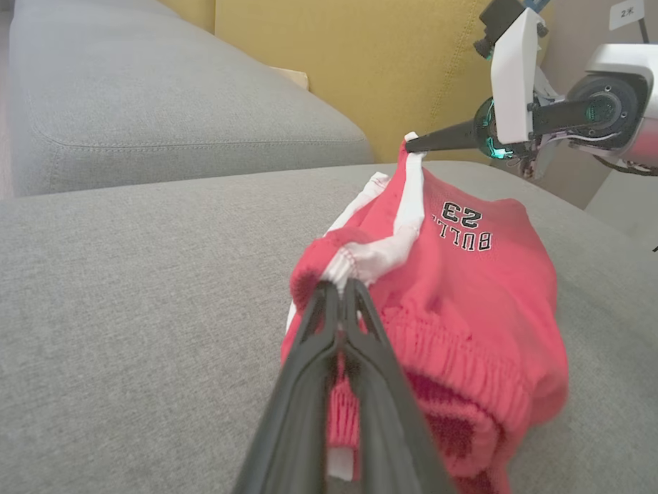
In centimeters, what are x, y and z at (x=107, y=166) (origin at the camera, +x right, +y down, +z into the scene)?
(-27.2, -9.9, 43.4)

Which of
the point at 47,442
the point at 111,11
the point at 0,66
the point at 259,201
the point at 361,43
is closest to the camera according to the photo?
the point at 47,442

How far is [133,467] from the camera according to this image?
0.405 ft

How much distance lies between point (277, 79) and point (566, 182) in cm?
68.4

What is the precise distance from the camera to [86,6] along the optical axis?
3.203ft

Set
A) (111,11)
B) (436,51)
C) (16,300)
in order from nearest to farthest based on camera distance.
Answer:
(16,300), (436,51), (111,11)

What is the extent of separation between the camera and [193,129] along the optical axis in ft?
1.629

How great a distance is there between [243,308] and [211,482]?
88 millimetres

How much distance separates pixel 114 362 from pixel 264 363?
0.217 feet

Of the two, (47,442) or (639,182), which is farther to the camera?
(639,182)

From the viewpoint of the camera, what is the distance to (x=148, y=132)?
1.523 feet

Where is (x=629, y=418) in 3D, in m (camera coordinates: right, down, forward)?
(0.187, 0.106, 0.200)

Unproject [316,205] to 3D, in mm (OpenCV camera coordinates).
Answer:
(-11, -37, 317)

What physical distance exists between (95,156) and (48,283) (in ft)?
0.995

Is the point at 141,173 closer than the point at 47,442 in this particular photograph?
No

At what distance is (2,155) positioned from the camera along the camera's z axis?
94.6 cm

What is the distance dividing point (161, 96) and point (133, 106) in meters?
0.053

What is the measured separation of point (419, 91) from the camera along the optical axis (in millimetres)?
654

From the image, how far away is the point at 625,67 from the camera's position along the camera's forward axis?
0.616 ft

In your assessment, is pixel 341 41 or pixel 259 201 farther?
pixel 341 41

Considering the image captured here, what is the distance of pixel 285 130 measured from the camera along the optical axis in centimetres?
58.2

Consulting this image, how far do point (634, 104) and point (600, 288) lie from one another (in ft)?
0.639

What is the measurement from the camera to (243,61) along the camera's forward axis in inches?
33.63
